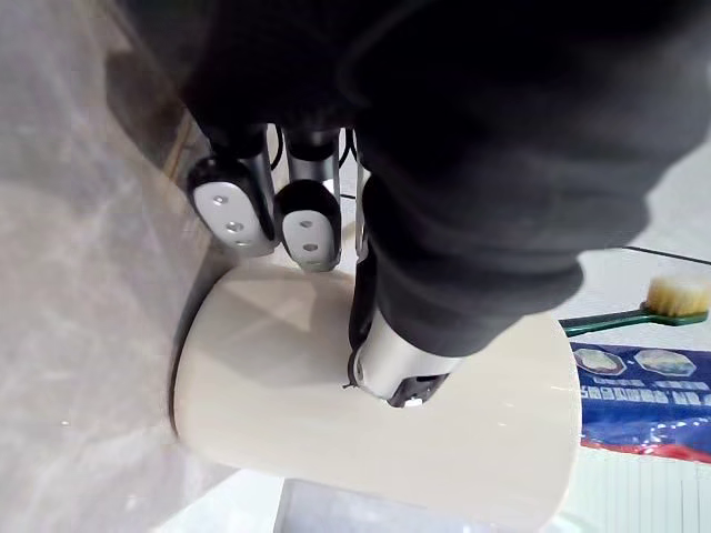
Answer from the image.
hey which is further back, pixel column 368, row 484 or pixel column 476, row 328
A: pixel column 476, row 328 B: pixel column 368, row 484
B
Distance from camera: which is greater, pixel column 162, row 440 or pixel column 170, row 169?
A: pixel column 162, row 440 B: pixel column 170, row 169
A
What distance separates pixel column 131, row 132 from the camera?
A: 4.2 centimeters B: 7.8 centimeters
B
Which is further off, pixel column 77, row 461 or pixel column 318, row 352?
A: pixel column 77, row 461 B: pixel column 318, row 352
B
